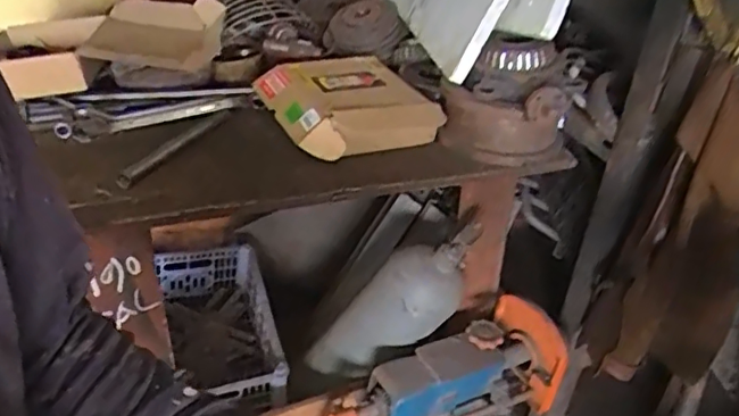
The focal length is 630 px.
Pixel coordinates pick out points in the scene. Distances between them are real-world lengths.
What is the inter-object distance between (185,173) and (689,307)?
881 mm

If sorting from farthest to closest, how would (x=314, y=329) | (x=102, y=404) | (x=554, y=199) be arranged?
(x=314, y=329) > (x=554, y=199) > (x=102, y=404)

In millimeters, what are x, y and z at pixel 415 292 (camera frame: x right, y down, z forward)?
(80, 147, 1097)

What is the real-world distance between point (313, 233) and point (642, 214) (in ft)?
3.01

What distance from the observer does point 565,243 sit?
1.42 meters

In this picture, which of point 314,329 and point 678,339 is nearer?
point 678,339

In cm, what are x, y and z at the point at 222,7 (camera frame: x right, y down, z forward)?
(-29.9, -40.8, 128.6)

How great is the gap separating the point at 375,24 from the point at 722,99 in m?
0.70

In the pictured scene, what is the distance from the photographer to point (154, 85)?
120.5 centimetres

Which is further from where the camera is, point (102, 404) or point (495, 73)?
point (495, 73)

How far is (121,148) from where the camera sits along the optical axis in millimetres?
1073

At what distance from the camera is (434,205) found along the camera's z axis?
1261mm

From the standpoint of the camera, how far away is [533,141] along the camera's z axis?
99.8 centimetres

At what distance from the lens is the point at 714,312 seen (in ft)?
3.37

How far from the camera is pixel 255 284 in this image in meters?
1.53

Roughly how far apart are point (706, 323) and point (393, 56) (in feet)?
2.41

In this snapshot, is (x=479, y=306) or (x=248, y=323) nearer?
(x=479, y=306)

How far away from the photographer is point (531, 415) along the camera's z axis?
55.02 inches

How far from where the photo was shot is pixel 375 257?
4.934 ft

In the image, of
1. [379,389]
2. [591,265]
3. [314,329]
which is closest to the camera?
[379,389]

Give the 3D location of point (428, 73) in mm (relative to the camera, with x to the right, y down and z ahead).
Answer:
(107, -246, 1158)

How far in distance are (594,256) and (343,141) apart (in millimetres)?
574

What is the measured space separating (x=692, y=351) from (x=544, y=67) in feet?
1.93
